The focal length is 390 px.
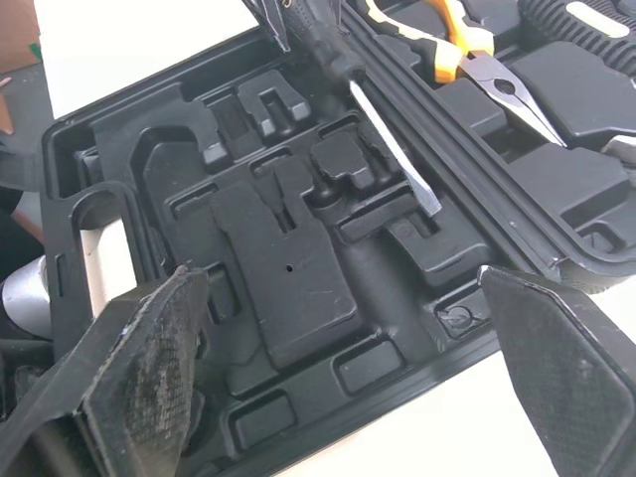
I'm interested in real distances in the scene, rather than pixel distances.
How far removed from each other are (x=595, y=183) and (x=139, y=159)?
0.229 metres

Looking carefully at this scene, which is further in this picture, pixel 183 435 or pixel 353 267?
pixel 353 267

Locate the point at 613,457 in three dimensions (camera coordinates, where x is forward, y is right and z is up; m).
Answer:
(0.058, 0.045, -0.033)

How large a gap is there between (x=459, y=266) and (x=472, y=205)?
0.087ft

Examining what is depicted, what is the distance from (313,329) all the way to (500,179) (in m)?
0.100

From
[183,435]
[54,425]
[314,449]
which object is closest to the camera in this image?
[54,425]

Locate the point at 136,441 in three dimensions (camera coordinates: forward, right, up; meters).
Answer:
(0.060, -0.028, -0.032)

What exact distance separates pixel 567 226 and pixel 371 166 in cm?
8.7

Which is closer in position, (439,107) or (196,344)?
(196,344)

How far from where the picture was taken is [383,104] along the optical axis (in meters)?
0.200

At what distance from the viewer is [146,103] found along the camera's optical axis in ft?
0.796

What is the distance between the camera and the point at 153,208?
0.680 ft

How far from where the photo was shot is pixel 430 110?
187mm

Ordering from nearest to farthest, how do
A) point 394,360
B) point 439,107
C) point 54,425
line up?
point 54,425 < point 394,360 < point 439,107

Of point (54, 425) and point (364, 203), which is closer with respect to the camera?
point (54, 425)

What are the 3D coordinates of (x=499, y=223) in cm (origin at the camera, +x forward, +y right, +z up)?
(15.4, 7.3, 0.6)

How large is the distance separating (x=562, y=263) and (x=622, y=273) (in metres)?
0.019

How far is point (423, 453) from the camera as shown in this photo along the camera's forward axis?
13.7 cm

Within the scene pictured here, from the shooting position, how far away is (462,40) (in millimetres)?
208

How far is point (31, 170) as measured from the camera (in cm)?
21.8

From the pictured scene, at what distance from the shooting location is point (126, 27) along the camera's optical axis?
0.327 metres

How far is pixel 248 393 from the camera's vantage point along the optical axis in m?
0.154

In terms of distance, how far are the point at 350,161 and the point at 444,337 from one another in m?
0.091
